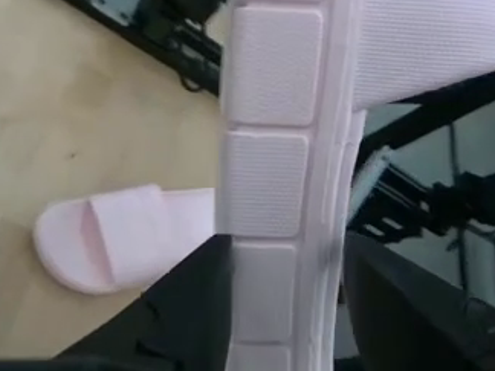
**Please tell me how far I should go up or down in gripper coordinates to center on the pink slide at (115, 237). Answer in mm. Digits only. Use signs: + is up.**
-160

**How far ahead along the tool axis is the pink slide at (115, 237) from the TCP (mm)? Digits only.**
321

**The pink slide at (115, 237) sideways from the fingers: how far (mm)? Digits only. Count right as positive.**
-135

